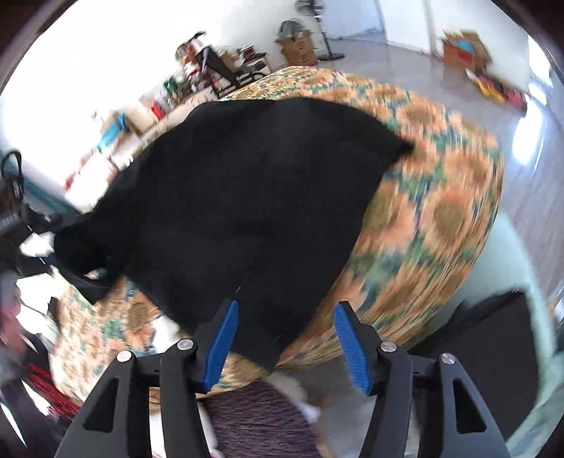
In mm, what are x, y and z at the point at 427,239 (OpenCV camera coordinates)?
(124, -5, 156)

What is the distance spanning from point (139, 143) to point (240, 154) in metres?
1.918

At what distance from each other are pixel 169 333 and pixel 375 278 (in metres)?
0.205

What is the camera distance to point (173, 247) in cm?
22.6

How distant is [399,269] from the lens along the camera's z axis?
6.20 inches

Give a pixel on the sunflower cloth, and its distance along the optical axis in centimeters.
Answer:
(440, 218), 15.5 centimeters

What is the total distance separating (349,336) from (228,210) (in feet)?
0.568

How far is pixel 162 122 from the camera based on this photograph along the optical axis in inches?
56.75

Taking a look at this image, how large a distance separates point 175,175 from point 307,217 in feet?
0.690

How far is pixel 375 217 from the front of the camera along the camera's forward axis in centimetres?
16.9

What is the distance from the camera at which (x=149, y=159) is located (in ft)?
0.935

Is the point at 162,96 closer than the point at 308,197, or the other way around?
the point at 308,197

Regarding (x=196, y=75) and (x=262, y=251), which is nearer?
(x=262, y=251)

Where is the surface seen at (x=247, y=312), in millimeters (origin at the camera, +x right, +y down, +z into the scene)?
(-29, 54, 167)

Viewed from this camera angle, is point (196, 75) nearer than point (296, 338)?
No

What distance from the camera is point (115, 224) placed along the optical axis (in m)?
0.264

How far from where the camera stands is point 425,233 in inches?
6.15

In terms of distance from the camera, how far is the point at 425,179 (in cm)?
16.6

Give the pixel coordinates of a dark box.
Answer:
(493, 352)
